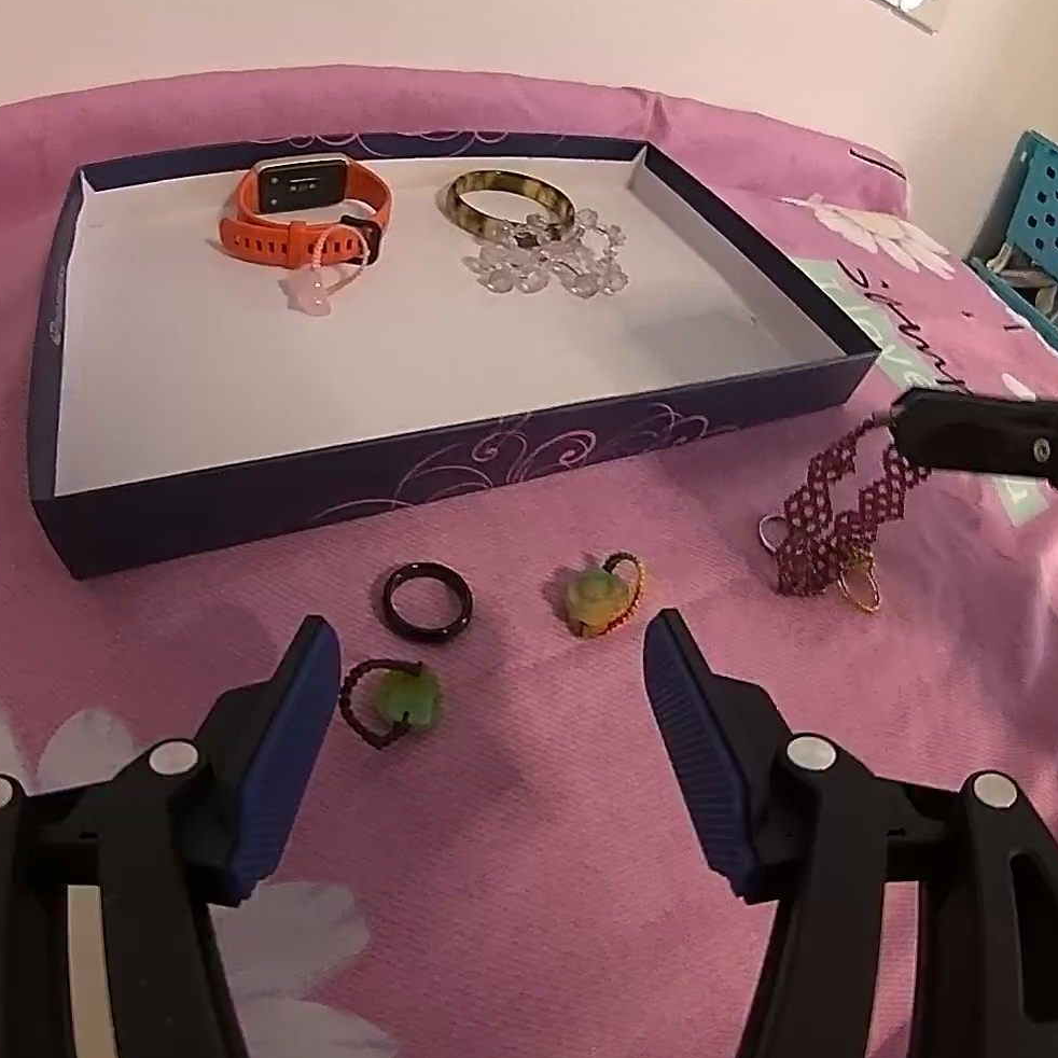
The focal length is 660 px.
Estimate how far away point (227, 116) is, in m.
0.29
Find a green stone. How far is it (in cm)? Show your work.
Location: (408, 698)
Opposite edges: (376, 703), (442, 697)
Size in pixels = √((442 − 376)² + (703 − 697)²) = 66 px
Real size ≈ 1.5 cm
Depth = focal length × real size ÷ size in pixels = 660 × 1.5 ÷ 66 = 15.0 cm
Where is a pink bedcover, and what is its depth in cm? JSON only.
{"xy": [492, 951], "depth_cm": 10.7}
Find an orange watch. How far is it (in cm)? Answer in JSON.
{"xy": [289, 183], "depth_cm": 25.8}
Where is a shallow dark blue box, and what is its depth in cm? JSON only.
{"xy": [193, 412], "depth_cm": 18.5}
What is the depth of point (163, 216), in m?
0.25
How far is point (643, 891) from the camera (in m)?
0.12
